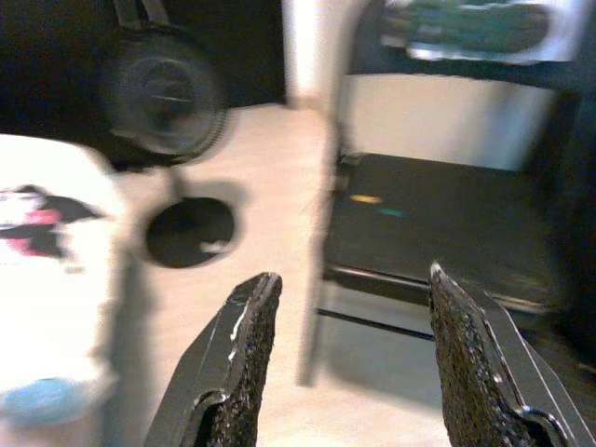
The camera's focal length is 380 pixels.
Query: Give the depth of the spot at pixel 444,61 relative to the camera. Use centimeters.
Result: I'd estimate 66.5 cm.
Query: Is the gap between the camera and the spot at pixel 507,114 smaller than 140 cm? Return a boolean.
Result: True
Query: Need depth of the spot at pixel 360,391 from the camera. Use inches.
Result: Somewhere near 33.6 in.
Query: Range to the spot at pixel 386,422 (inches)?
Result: I'd say 31.8 in.
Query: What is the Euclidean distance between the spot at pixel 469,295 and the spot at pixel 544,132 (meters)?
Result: Around 0.855 m.
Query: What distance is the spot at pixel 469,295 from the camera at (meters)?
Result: Approximately 0.093 m.
